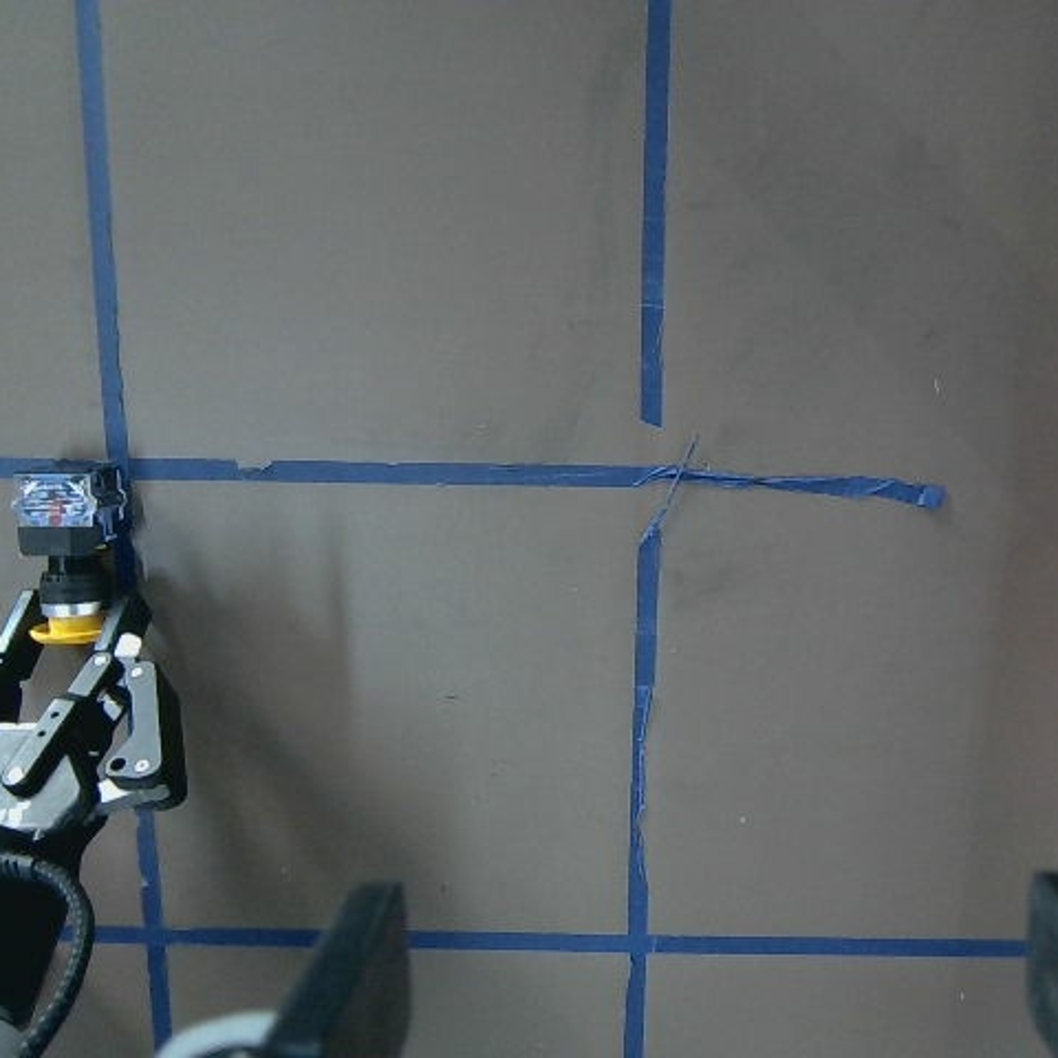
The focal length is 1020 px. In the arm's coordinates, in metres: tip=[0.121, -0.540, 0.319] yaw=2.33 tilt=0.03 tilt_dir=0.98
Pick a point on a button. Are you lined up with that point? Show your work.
Button: at (65, 547)
Spot straight below the gripper: (662, 565)
Error right in the picture ≈ -0.259 m
Error up in the picture ≈ 0.019 m
Picture right, in the arm's axes = (cos(yaw), sin(yaw)) = (cos(2.33), sin(2.33)) = (-0.688, 0.725)
Picture up, in the arm's axes = (-sin(yaw), cos(yaw)) = (-0.725, -0.688)
Move = error right * picture right + error up * picture up = -0.259 * (-0.688, 0.725) + 0.019 * (-0.725, -0.688) = (0.164, -0.201) m
Target = tip + move = (0.121, -0.540) + (0.164, -0.201) = (0.285, -0.741) m
Distance to move = sqrt(0.164^2 + (-0.201)^2) = 0.259 m
Lined up (within 0.02 m)? 0.259 >= 0.02, so no
